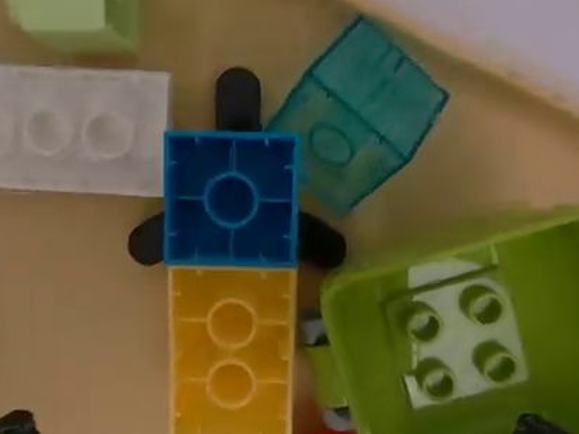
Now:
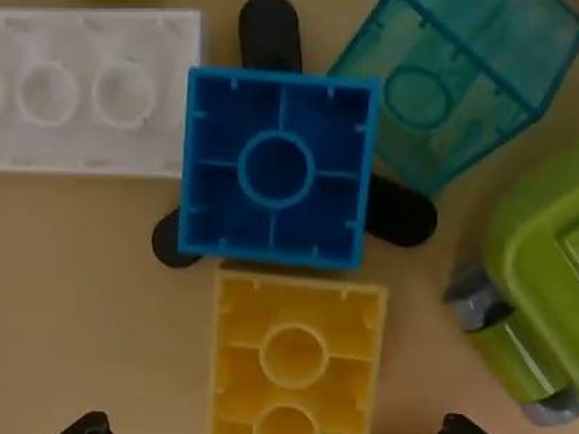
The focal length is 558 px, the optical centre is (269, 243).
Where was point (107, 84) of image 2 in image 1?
[95, 125]
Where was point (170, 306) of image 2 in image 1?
[138, 299]
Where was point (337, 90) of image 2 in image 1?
[271, 141]
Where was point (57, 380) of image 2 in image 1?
[43, 360]
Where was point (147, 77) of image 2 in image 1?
[126, 122]
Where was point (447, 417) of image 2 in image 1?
on the gripper
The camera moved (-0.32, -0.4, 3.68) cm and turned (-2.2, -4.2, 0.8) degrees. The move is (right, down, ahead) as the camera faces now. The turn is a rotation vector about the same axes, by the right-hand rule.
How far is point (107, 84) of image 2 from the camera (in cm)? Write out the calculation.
Match in image 1: (95, 125)
Lens distortion: small
With the camera's turn undone = (95, 125) rotated by (2.2, 4.2, -0.8) degrees = (136, 107)
Shift in x = 136 − 107 = 29 px
Pixels from centre = 136 − 269 = -133 px
Depth = (focal length × move right − pixels from centre × move ahead) / shift = (558 × (-0.32) − (-133) × 3.68) / 29 = (-178.56 − (-489.44)) / 29 = 310.88 / 29 = 10.7 cm
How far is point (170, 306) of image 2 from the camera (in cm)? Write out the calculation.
Match in image 1: (138, 299)
Lens distortion: small
With the camera's turn undone = (138, 299) rotated by (2.2, 4.2, -0.8) degrees = (181, 278)
Shift in y = 278 − 306 = -28 px
Pixels from centre = 278 − 243 = 35 px
Depth = (focal length × move down − pixels from centre × move ahead) / shift = (558 × (-0.4) − 35 × 3.68) / (-28) = (-223.2 − 128.8) / (-28) = -352 / (-28) = 12.6 cm
